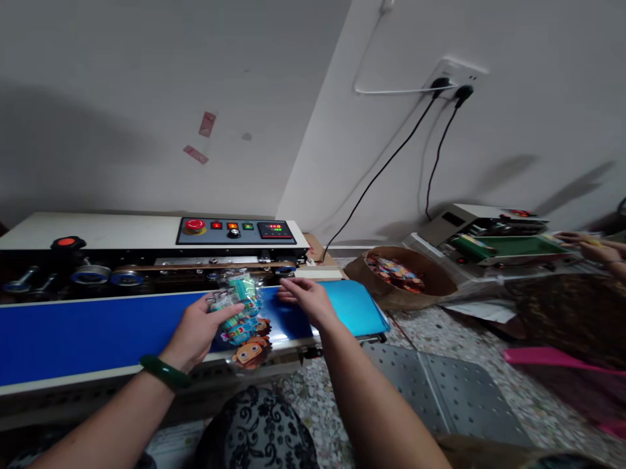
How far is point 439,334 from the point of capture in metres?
1.069

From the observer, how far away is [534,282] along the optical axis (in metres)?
1.187

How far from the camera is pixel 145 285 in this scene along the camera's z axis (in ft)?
1.131

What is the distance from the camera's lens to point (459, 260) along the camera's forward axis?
1.082 meters

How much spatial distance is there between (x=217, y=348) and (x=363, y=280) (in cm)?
83.7

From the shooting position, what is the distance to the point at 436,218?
1.174m

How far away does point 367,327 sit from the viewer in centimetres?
45.0

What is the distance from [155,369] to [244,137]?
1.602 ft

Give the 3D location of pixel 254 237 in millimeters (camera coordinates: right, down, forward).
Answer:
(-131, 8, 439)

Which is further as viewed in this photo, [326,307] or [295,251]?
[295,251]

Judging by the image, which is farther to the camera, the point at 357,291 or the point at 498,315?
the point at 498,315

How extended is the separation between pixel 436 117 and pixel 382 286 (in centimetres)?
80.5

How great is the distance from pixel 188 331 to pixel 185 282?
0.171 metres

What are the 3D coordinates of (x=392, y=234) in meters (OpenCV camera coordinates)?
(0.420, 0.001, 1.227)

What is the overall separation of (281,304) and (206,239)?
0.776 feet

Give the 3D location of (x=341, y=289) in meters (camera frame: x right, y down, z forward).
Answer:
(0.065, 0.180, 0.535)

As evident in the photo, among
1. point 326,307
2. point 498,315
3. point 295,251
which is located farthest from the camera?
point 498,315

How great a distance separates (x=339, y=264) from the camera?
1.271 metres

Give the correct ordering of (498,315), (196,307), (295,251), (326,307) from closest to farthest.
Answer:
(196,307) → (326,307) → (295,251) → (498,315)

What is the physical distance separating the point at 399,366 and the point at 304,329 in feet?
1.651

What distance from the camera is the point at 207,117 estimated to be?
0.327 m

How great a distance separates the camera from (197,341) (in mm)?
228
